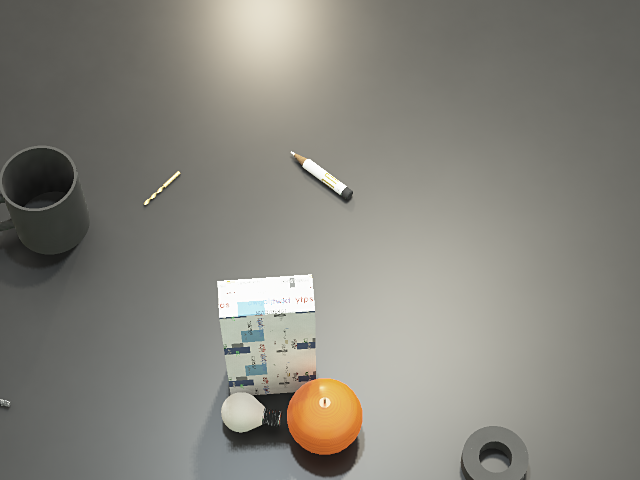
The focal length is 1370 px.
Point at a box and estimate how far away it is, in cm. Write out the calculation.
Position in the image: (268, 333)
Edge pixels: (222, 339), (314, 332)
Apparent size = √((314 − 222)² + (339 − 332)²) = 92 px
Actual size ≈ 8.4 cm
Distance from the camera = focal length × actual size / apparent size = 1370 × 8.4 / 92 = 125.1 cm
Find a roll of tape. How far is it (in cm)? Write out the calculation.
Position in the image: (499, 442)
Edge pixels: (462, 453), (527, 453)
Apparent size = 527 − 462 = 65 px
Actual size ≈ 6.2 cm
Distance from the camera = focal length × actual size / apparent size = 1370 × 6.2 / 65 = 130.7 cm
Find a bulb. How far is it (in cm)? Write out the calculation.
Position in the image: (247, 413)
Edge pixels: (221, 412), (281, 412)
Apparent size = 281 − 221 = 60 px
Actual size ≈ 5.8 cm
Distance from the camera = focal length × actual size / apparent size = 1370 × 5.8 / 60 = 132.4 cm
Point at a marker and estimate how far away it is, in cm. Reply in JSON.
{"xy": [324, 176], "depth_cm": 148.6}
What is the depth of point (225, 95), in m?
1.553
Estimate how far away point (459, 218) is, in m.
1.472
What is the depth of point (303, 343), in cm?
127.6
